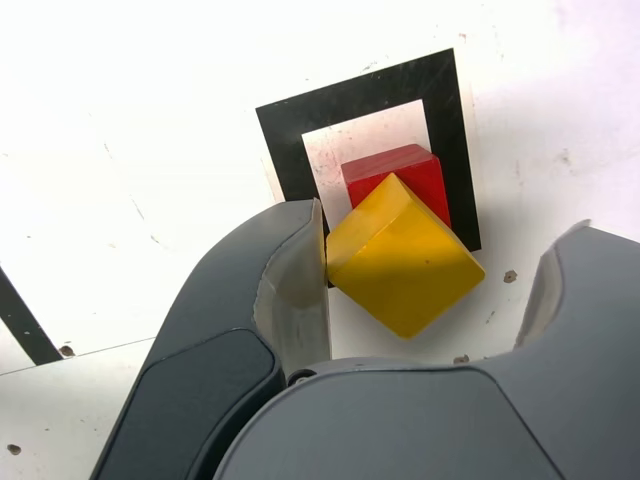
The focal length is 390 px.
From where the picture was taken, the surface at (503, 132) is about 19.5cm away.
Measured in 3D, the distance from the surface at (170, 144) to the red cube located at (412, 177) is 12.1cm.
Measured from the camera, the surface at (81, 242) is 21.7cm away.
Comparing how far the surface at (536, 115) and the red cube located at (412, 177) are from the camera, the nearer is the red cube located at (412, 177).
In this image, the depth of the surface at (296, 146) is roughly 19.8cm.
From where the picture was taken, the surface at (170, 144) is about 19.7cm away.
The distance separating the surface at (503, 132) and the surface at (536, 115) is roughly 1.7cm.
